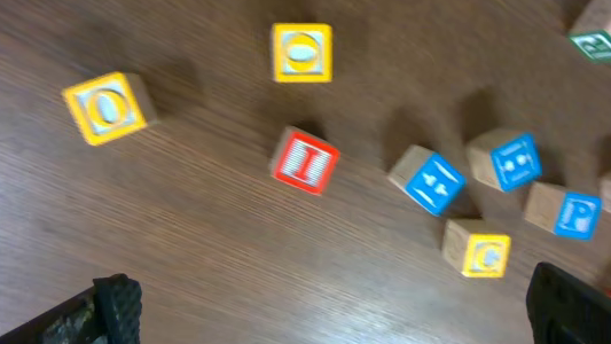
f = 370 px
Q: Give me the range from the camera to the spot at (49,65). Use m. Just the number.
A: 0.214
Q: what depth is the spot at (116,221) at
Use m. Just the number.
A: 0.239
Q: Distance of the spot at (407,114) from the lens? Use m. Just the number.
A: 0.247
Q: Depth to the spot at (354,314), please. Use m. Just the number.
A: 0.276
